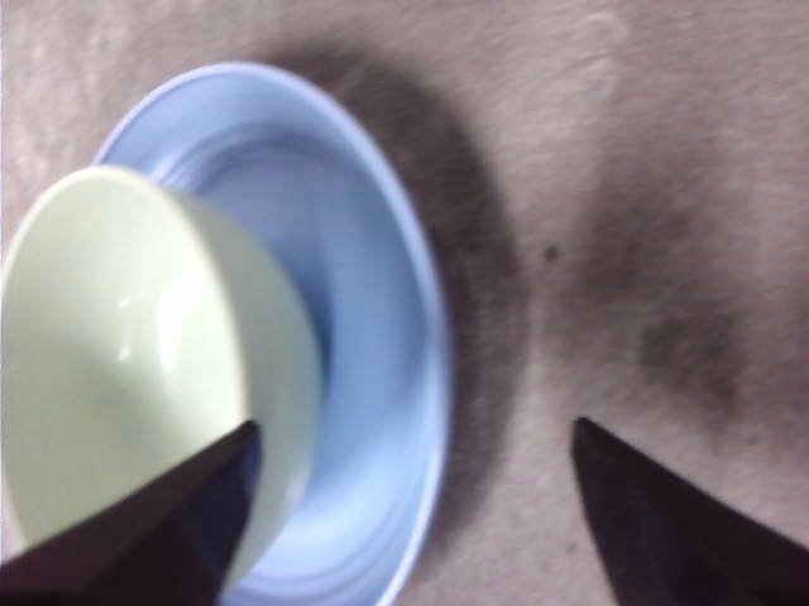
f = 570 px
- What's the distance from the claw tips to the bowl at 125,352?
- Close to 15.2 cm.
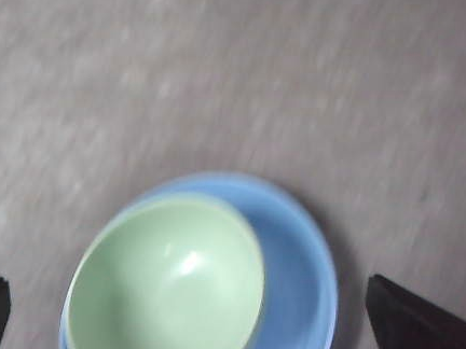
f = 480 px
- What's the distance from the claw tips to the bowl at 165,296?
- Close to 24.1 cm.
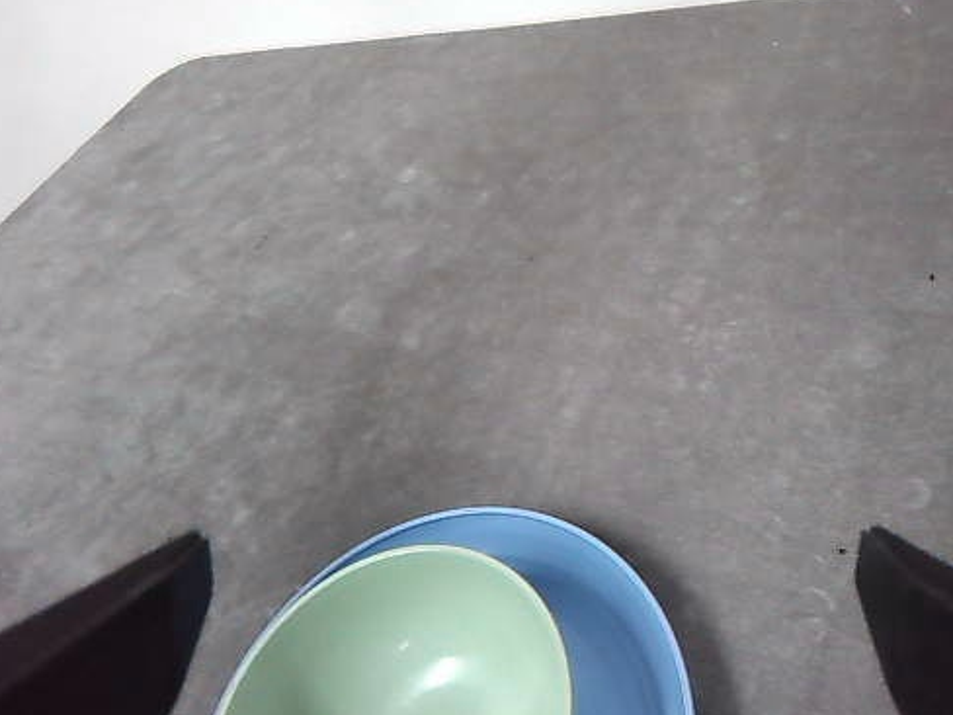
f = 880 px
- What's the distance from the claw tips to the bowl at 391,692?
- Close to 27.2 cm.
